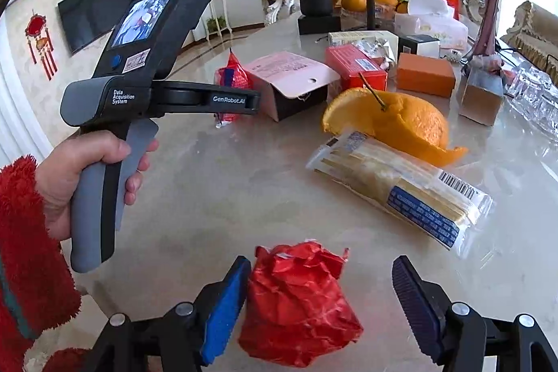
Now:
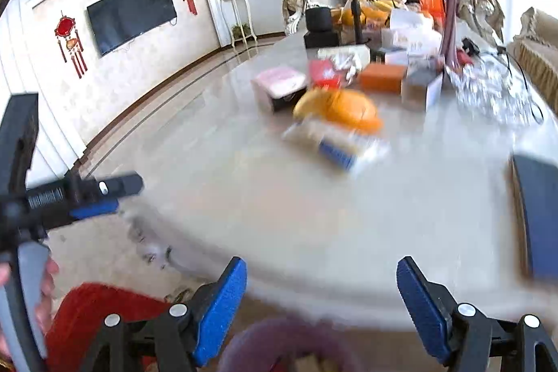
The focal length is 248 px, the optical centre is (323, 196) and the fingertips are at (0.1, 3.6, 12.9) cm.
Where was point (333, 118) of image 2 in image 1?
[394, 138]
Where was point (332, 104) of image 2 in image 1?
[399, 115]
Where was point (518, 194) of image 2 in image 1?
out of view
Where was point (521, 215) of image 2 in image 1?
out of view
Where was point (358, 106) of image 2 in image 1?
[432, 120]
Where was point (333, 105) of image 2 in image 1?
[401, 117]
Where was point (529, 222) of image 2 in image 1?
out of view
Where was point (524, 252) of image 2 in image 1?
out of view
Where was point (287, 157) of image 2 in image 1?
[325, 204]
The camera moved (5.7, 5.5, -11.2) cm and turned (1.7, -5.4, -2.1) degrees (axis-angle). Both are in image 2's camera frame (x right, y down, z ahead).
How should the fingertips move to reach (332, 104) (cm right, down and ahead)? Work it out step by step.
Match in image 1: (399, 115)
Lens distortion: small
With the camera's turn undone = (399, 115) rotated by (-1.7, 5.4, 2.1) degrees = (427, 124)
Disparity in x = 427 - 332 = 95 px
Pixels from centre = 427 - 323 = 104 px
Depth = (focal length * move right - pixels from centre * move ahead) / disparity = (248 * 5.7 - 104 * (-11.2)) / 95 = (1413.6 - (-1164.8)) / 95 = 2578.4 / 95 = 27.1 cm
Right of the camera ≈ 1.1 cm
Down from the camera ≈ -10.5 cm
Offset = (right, down, depth) - fingertips = (1.1, -10.5, 27.1) - (0.1, 3.6, 12.9) = (1.0, -14.1, 14.2) cm
Between the fingers? no
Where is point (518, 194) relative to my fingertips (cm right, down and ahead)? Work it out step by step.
Match in image 1: out of view, so can't triangulate
Estimated depth ≈ 18.3 cm
Right of the camera ≈ 18.7 cm
Down from the camera ≈ -0.1 cm
Offset = (right, down, depth) - fingertips = (18.7, -0.1, 18.3) - (0.1, 3.6, 12.9) = (18.6, -3.7, 5.4) cm
Between the fingers? no
